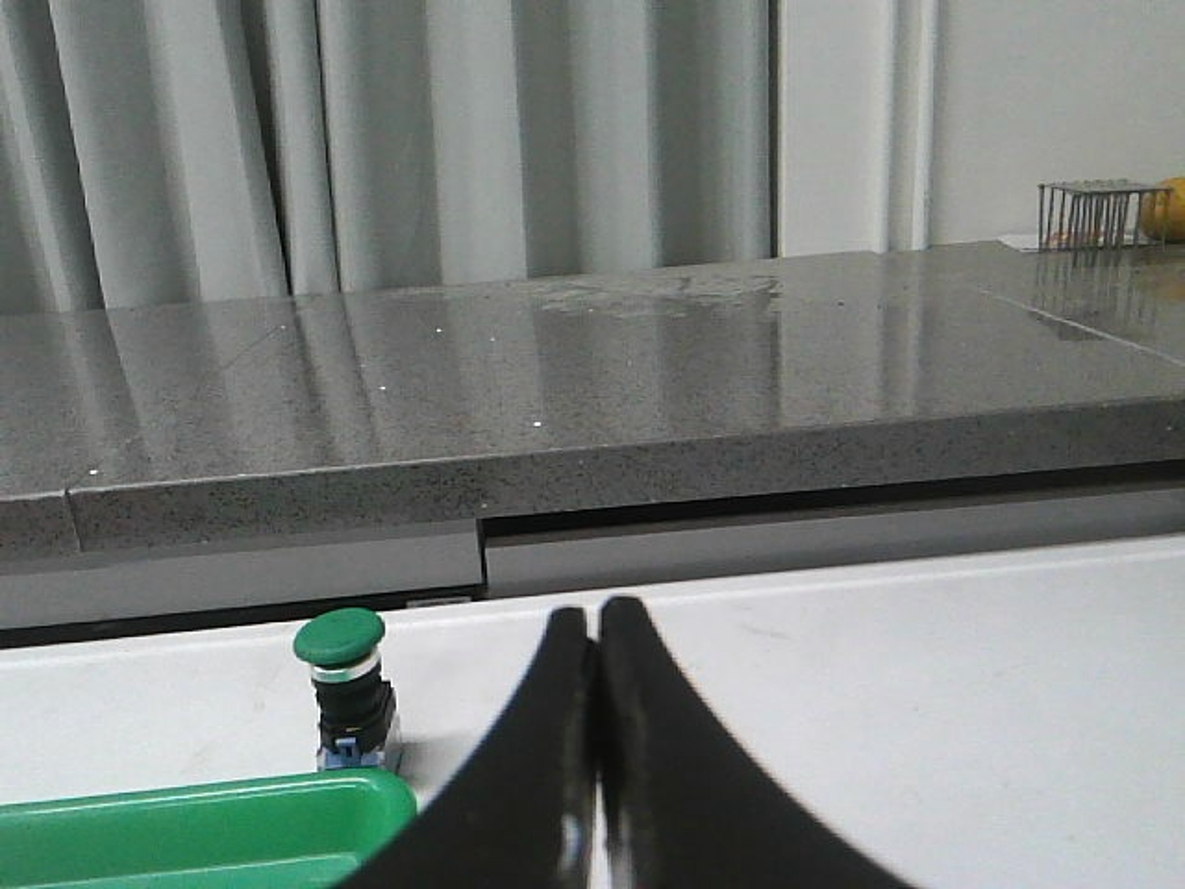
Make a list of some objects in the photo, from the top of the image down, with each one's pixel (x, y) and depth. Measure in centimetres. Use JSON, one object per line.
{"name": "black wire basket", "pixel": [1085, 213], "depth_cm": 103.1}
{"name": "yellow object", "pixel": [1158, 219], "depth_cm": 103.2}
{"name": "black bottle with green cap", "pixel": [358, 725], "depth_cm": 39.7}
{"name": "green plastic tray", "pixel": [299, 830], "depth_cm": 37.5}

